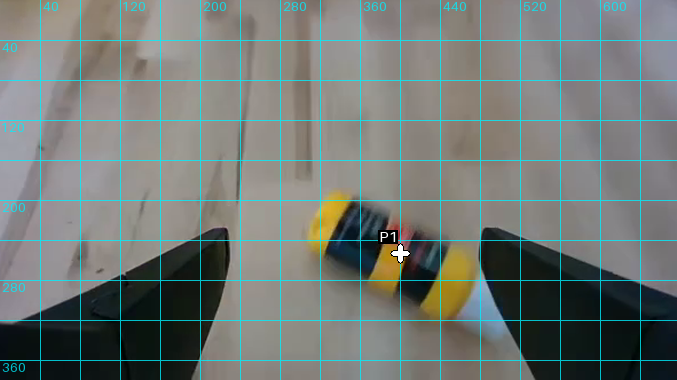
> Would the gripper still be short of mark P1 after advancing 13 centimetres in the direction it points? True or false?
False
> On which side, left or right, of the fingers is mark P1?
right
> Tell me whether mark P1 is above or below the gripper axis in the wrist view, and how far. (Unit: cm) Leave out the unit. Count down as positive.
3.7
